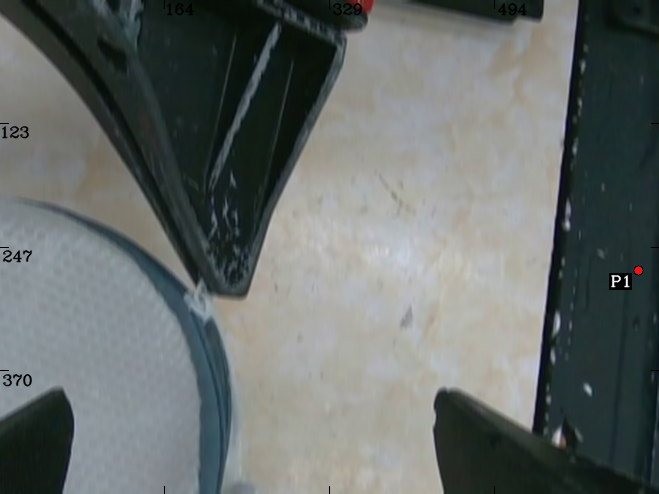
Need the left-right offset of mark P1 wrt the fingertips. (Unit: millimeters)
220 mm right
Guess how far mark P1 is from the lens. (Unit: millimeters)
approximately 350 mm
